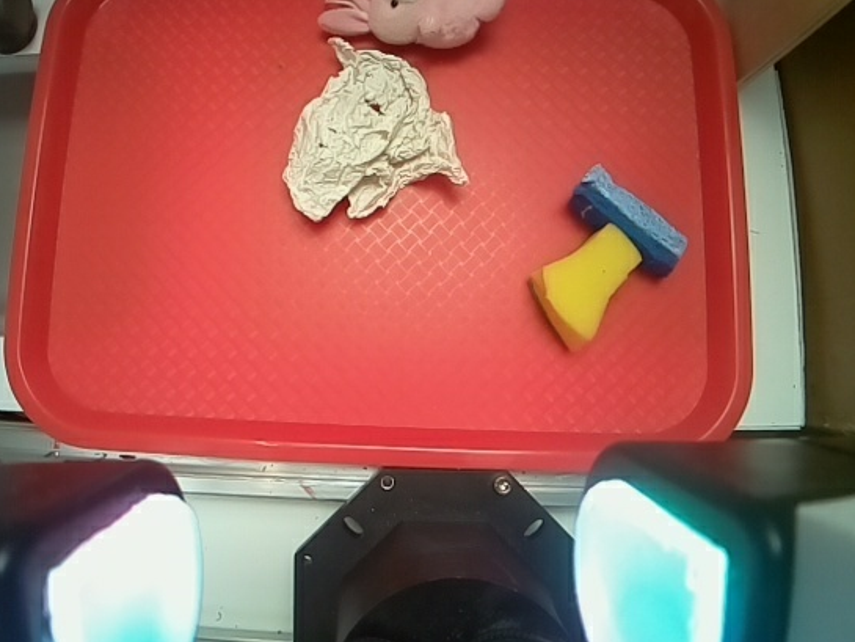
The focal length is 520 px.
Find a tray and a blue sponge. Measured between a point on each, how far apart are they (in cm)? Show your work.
Tray: pixel (204, 349), depth ≈ 28.5 cm
Blue sponge: pixel (629, 220), depth ≈ 25.9 cm
Difference across the image ≈ 23.3 cm
Depth difference = 28.5 - 25.9 = 2.6 cm
Distance = √(difference across the image² + depth difference²) = √(23.3² + 2.6²) = 23.4 cm
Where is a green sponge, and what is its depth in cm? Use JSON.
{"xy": [587, 286], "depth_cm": 25.7}
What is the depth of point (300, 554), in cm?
26.1
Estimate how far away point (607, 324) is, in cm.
28.0
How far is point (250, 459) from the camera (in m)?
0.270
